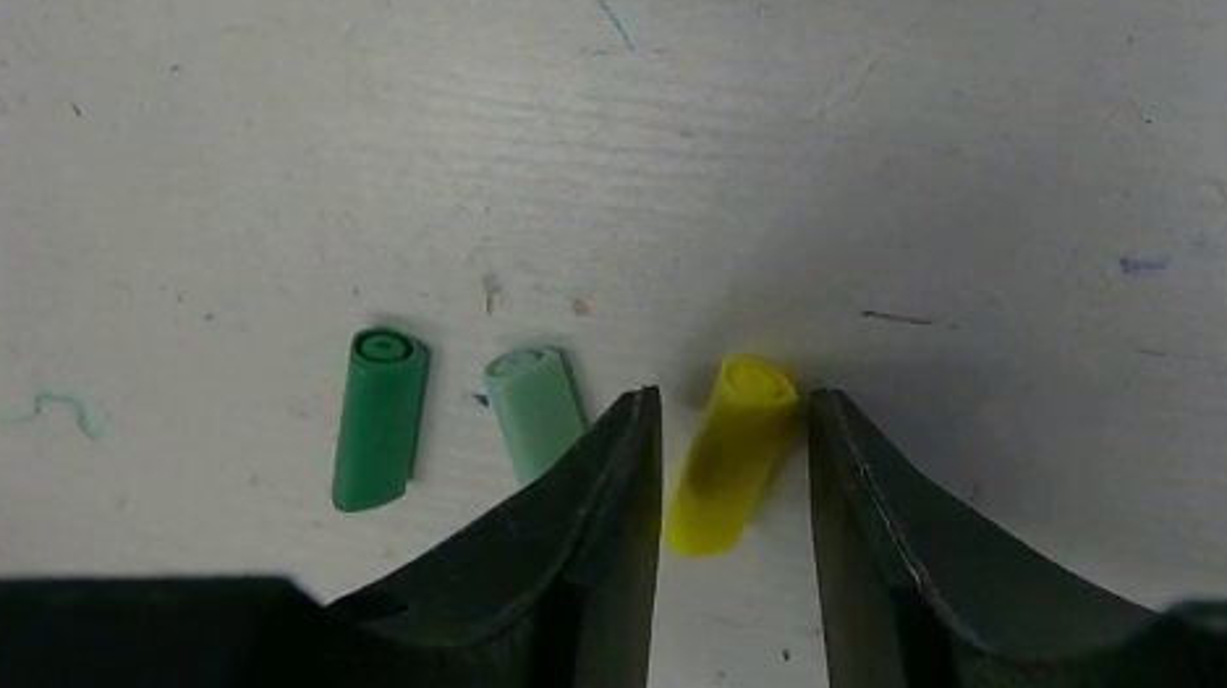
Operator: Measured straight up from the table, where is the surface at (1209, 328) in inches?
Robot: 0.0 inches
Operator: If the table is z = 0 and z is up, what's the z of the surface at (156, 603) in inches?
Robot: 4.3 inches
